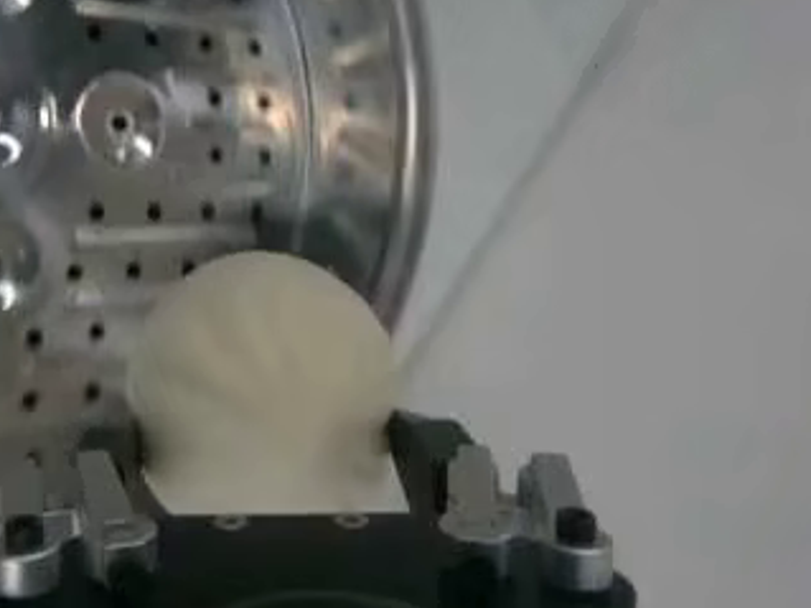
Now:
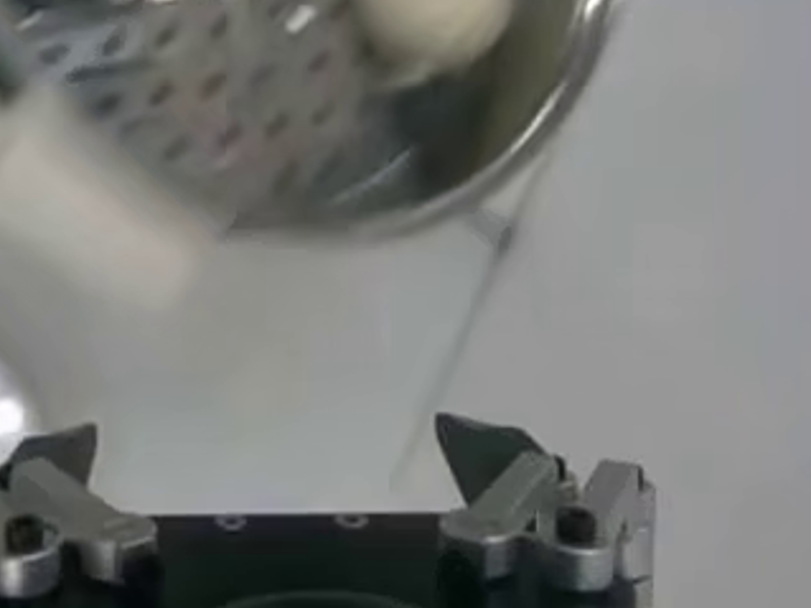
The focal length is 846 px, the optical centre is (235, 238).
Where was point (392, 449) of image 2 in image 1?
out of view
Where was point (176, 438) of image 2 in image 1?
out of view
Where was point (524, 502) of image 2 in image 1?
on the gripper
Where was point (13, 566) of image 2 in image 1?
on the gripper
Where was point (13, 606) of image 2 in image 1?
on the gripper
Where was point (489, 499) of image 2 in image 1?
on the gripper
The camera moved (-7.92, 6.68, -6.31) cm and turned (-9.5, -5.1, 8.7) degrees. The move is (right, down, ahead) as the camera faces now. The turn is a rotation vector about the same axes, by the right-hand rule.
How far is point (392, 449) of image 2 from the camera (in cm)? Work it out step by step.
In image 1: out of view, so can't triangulate
Depth ≈ 59.4 cm
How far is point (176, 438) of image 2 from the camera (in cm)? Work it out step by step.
In image 1: out of view, so can't triangulate
Depth ≈ 52.1 cm
